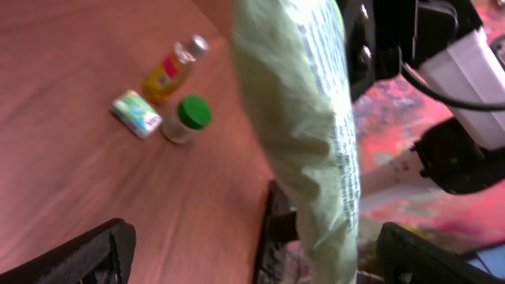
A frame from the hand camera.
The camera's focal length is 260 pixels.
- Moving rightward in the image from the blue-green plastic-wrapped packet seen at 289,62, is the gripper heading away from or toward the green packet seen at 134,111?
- away from
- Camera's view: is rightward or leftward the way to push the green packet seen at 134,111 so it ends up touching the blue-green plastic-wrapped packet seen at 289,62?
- rightward
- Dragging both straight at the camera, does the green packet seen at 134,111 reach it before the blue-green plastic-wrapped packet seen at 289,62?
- no
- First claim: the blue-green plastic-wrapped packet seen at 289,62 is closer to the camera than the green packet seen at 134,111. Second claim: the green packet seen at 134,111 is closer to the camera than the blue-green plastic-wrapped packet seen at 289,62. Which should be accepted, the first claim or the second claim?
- the first claim
